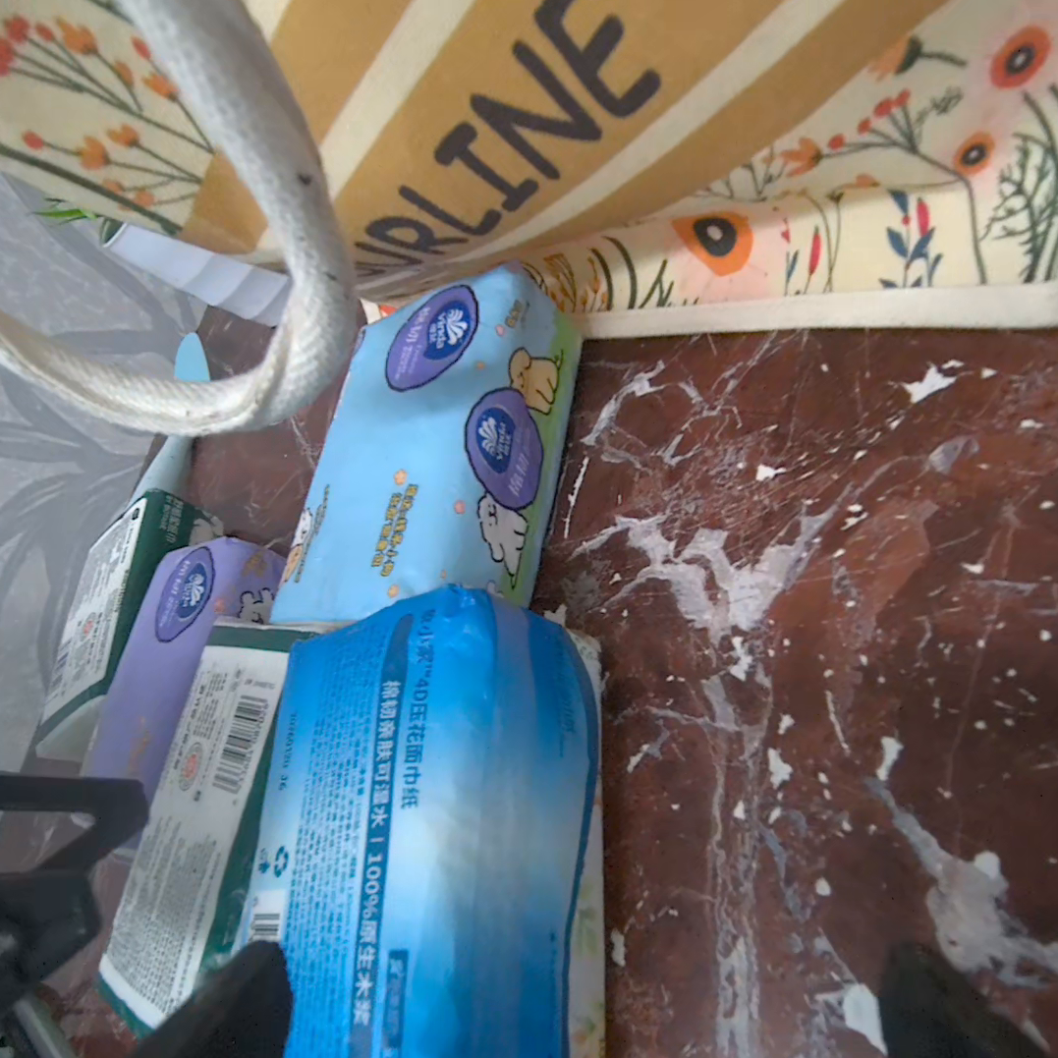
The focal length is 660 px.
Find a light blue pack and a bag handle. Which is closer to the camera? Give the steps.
Light blue pack: pixel (427, 856), depth: about 15.7 cm
Bag handle: pixel (218, 58), depth: about 10.2 cm
Comparison: 10.2 < 15.7
Closer to the camera: bag handle
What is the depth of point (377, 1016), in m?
0.147
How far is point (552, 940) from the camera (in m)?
0.168
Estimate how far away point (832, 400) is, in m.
0.207
